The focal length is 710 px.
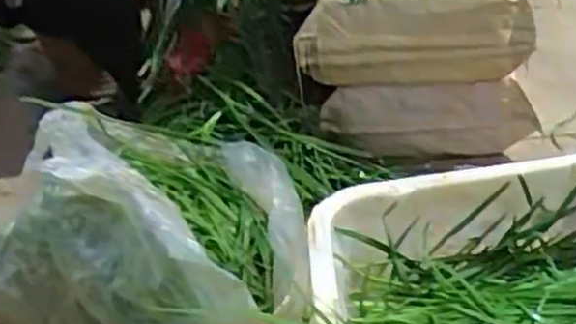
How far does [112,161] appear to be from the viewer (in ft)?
4.04

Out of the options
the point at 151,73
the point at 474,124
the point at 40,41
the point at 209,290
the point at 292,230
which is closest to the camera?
the point at 209,290

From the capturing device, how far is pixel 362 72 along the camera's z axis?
1509 mm

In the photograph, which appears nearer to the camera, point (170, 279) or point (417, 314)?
point (417, 314)

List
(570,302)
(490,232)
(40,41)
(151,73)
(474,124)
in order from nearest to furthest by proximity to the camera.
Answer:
(570,302) → (490,232) → (474,124) → (151,73) → (40,41)

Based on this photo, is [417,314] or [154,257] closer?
[417,314]

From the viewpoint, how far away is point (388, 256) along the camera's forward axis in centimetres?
87.6

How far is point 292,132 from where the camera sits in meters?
1.58

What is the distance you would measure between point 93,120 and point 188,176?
0.30m

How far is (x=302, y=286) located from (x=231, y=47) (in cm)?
80.6

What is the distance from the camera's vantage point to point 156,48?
1930 millimetres

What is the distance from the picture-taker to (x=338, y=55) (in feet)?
4.93

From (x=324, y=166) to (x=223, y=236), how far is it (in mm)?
431

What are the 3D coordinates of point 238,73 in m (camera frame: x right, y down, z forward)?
(-0.106, -0.204, 1.779)

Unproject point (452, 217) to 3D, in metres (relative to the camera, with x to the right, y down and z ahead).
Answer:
(0.203, 0.067, 0.861)

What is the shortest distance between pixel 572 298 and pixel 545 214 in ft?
0.42

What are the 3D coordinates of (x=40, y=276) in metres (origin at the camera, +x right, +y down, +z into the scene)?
(-0.372, 0.181, 1.197)

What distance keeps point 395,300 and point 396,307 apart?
1.1 centimetres

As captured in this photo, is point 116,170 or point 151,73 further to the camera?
point 151,73

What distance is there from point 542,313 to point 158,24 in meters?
1.48

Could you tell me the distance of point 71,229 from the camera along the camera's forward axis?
3.843 feet

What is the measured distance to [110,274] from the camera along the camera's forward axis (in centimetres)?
107.4

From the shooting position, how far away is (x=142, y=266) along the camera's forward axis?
107.2cm
